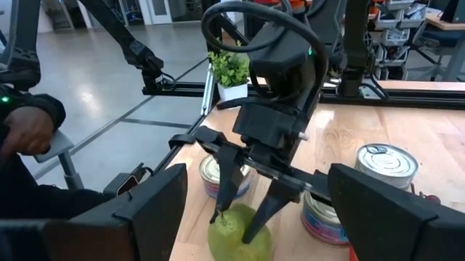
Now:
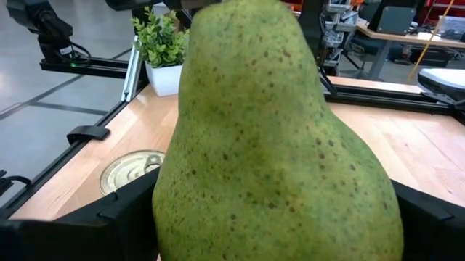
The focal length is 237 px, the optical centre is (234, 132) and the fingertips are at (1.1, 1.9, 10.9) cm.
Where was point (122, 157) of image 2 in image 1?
[209, 156]
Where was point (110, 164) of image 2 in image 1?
[204, 159]
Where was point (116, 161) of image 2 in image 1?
[207, 157]
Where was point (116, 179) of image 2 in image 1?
[209, 169]
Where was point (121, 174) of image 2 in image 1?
[211, 166]
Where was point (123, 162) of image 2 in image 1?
[210, 158]
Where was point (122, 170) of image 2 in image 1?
[211, 163]
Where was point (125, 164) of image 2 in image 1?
[211, 160]
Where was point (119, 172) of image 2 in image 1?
[210, 165]
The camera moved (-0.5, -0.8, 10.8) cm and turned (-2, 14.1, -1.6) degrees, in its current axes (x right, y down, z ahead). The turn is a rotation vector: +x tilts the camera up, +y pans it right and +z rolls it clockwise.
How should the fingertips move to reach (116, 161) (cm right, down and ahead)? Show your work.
Same point in image 1: (207, 157)
Lens distortion: small, but the shift is too small to rely on once the turn is undone
Depth: about 28.0 cm
Right of the camera = (x - centre x) * depth / focal length = (116 - 234) * 28.0 / 237 = -13.9 cm
Down from the camera = (y - centre y) * depth / focal length = (161 - 132) * 28.0 / 237 = 3.4 cm
Offset = (right, down, depth) - fingertips = (-13.9, 3.4, 28.0) - (1.1, 1.9, 10.9) = (-15.0, 1.5, 17.1) cm
Between the fingers? no
